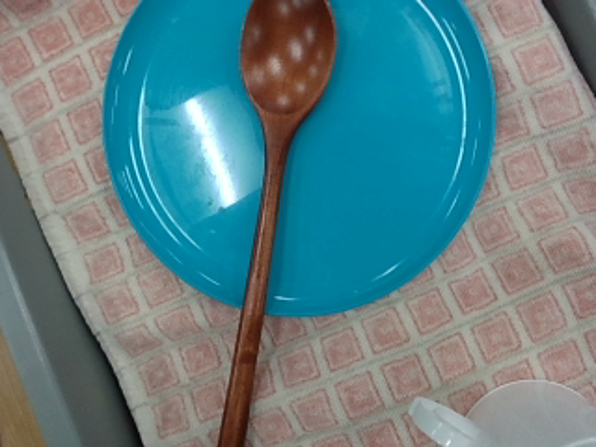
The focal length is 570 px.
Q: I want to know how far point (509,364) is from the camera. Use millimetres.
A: 256 mm, roughly.
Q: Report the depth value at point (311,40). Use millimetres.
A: Somewhere near 241 mm.
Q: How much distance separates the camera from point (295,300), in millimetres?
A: Estimated at 263 mm.
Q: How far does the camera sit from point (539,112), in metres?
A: 0.252 m from the camera.
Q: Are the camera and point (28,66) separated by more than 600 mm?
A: No.
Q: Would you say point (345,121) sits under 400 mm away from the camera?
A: Yes.
